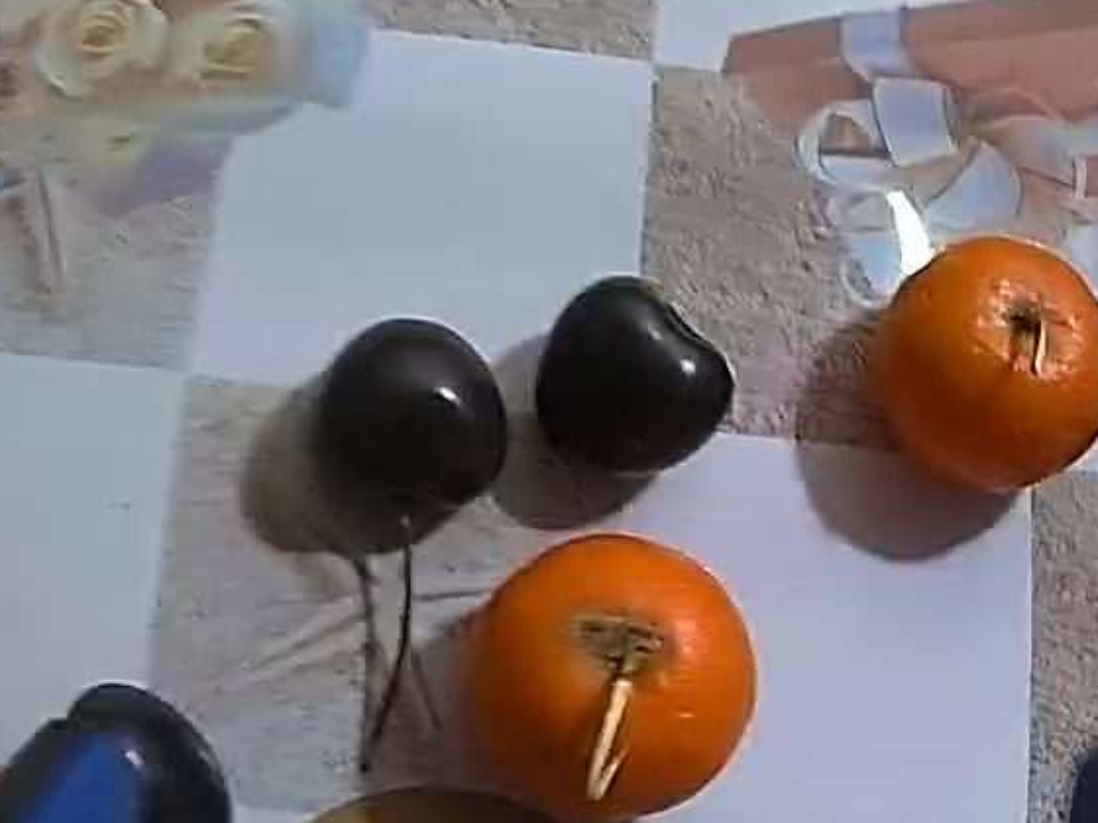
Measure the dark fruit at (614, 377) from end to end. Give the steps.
Physical size ≈ 2.6 cm
Edges: (557, 320), (690, 453)
Apparent size = √((690 - 557)² + (453 - 320)²) = 188 px
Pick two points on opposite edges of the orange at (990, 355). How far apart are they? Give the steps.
Physical size ≈ 3.5 cm
Edges: (939, 253), (1050, 475)
Apparent size = √((1050 - 939)² + (475 - 253)²) = 248 px
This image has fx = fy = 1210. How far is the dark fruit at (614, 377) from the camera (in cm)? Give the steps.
Depth = focal length × physical size / apparent size = 1210 × 2.6 / 188 = 16.7 cm
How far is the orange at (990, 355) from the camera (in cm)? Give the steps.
Depth = focal length × physical size / apparent size = 1210 × 3.5 / 248 = 17.1 cm
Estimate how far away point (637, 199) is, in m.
0.189
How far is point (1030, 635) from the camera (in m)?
0.179
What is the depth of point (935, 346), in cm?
16.3
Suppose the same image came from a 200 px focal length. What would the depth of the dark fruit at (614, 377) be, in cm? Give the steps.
Depth = focal length × physical size / apparent size = 200 × 2.6 / 188 = 2.8 cm
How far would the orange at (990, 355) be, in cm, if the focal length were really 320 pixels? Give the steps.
Depth = focal length × physical size / apparent size = 320 × 3.5 / 248 = 4.5 cm
